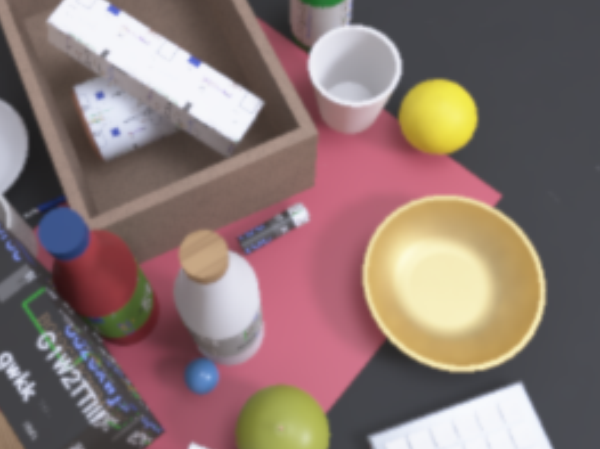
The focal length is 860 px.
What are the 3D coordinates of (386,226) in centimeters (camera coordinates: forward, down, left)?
(74.3, 0.0, -7.2)

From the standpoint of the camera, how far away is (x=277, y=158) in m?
0.684

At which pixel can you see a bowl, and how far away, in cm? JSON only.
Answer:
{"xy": [455, 283], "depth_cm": 76.0}

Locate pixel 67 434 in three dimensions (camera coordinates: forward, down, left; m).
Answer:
(0.522, 0.123, 0.140)

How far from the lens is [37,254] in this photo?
30.18 inches

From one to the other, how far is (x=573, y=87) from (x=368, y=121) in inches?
7.97

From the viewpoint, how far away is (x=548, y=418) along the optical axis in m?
0.734

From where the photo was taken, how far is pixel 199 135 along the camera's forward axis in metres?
0.721

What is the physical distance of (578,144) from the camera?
80.7 centimetres

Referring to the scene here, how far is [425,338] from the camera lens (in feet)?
2.427

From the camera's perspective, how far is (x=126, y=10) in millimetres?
843

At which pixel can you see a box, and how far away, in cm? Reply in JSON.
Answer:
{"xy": [153, 69], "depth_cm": 69.2}

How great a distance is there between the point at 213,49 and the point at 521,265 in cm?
34.7

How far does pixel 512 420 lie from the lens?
2.349ft
